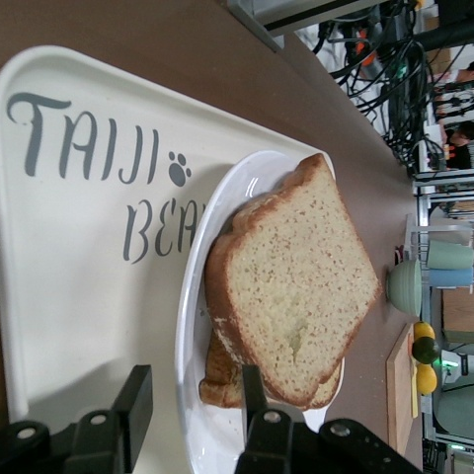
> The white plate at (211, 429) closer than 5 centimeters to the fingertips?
no
